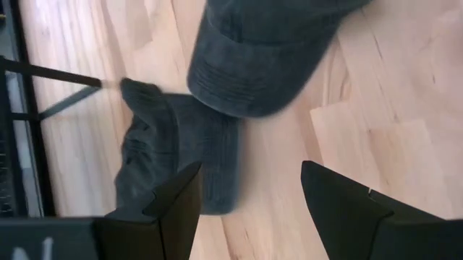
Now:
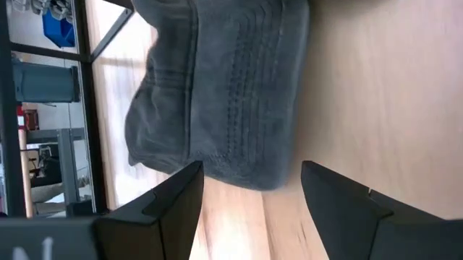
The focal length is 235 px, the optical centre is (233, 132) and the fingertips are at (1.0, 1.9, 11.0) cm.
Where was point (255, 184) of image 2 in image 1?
[218, 211]
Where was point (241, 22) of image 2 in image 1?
[205, 126]
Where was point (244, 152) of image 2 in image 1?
[213, 196]
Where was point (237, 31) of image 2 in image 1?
[203, 131]
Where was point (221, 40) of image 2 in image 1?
[194, 134]
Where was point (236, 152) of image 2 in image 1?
[208, 197]
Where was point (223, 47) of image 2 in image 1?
[196, 138]
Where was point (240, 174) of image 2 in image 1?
[210, 206]
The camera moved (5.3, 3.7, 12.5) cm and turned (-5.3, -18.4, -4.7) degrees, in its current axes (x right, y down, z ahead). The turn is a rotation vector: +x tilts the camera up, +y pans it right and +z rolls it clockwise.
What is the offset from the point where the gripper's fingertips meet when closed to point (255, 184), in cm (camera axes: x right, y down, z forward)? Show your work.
Match in image 1: (218, 211)
Lens distortion: small
With the camera's turn undone = (218, 211) rotated by (5.3, 18.4, 4.7) degrees = (289, 191)
Disparity in x = 289 - 255 = 34 px
Pixels from centre = 289 - 233 = 56 px
Depth = (focal length * move right - pixels from centre * move ahead) / disparity = (235 * 5.3 - 56 * 12.5) / 34 = (1245.5 - 700) / 34 = 545.5 / 34 = 16.0 cm
Right of the camera = (x - centre x) * depth / focal length = (255 - 233) * 16.0 / 235 = 1.5 cm
Down from the camera = (y - centre y) * depth / focal length = (184 - 132) * 16.0 / 235 = 3.5 cm
Offset = (right, down, depth) - fingertips = (1.5, 3.5, 16.0) - (1.0, 1.9, 11.0) = (0.5, 1.6, 5.0) cm
Between the fingers? no
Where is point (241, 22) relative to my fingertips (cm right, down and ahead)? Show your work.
Match in image 1: (205, 126)
Lens distortion: small
With the camera's turn undone = (205, 126) rotated by (5.3, 18.4, 4.7) degrees = (283, 105)
Disparity in y = 105 - 22 = 83 px
Pixels from centre = 105 - 132 = -27 px
Depth = (focal length * move down - pixels from centre * move ahead) / disparity = (235 * 3.7 - (-27) * 12.5) / 83 = (869.5 - (-337.5)) / 83 = 1207 / 83 = 14.5 cm
Right of the camera = (x - centre x) * depth / focal length = (241 - 233) * 14.5 / 235 = 0.5 cm
Down from the camera = (y - centre y) * depth / focal length = (22 - 132) * 14.5 / 235 = -6.8 cm
Offset = (right, down, depth) - fingertips = (0.5, -6.8, 14.5) - (1.0, 1.9, 11.0) = (-0.5, -8.7, 3.5) cm
Between the fingers? no
